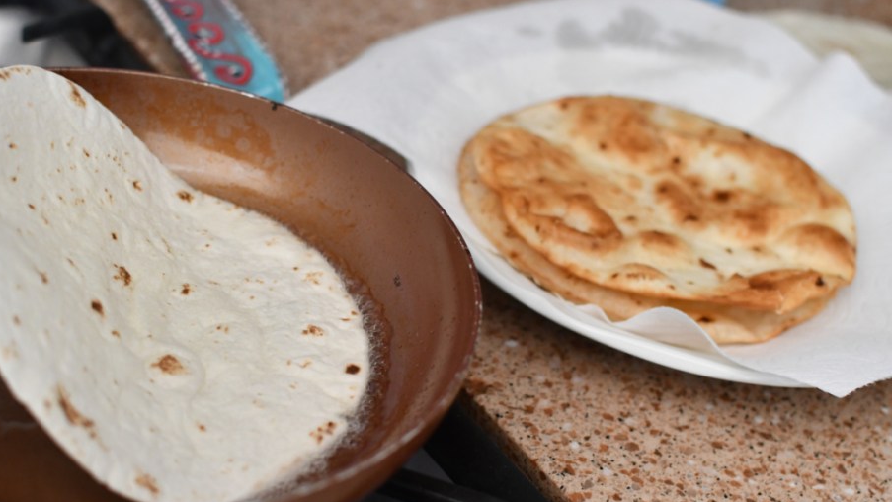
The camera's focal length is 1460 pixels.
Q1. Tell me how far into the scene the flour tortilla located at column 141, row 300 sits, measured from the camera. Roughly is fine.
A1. About 55cm from the camera.

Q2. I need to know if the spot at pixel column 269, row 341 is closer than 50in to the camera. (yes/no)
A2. yes

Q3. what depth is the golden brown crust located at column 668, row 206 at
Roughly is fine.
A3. Somewhere near 68cm.

